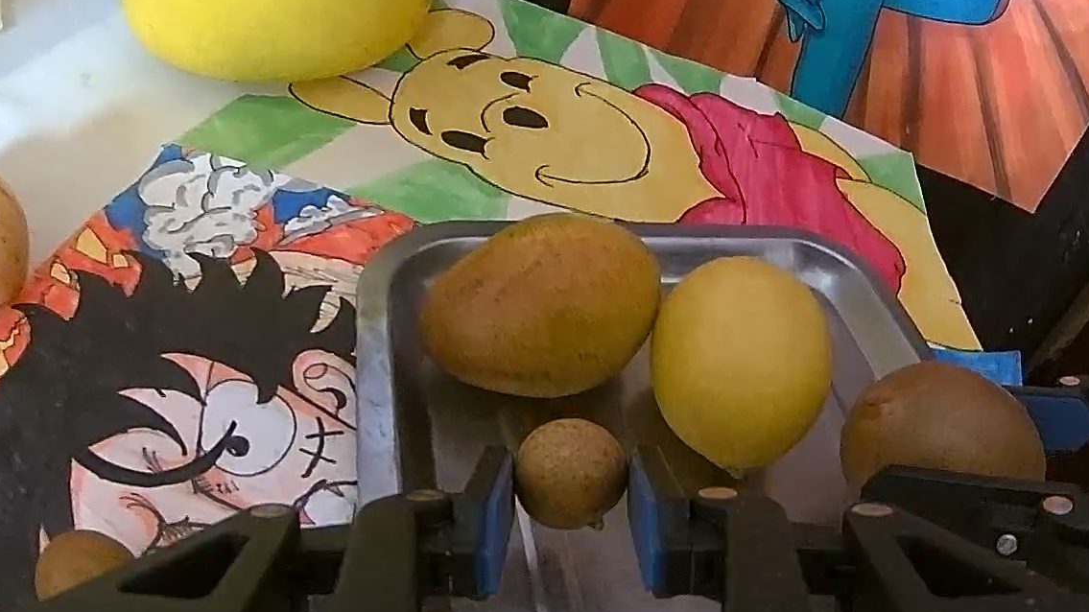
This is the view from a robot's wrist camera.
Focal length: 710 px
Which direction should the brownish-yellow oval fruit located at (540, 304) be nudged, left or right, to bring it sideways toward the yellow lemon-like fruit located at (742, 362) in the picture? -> Right
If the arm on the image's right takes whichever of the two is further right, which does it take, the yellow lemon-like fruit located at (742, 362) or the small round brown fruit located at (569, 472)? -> The yellow lemon-like fruit
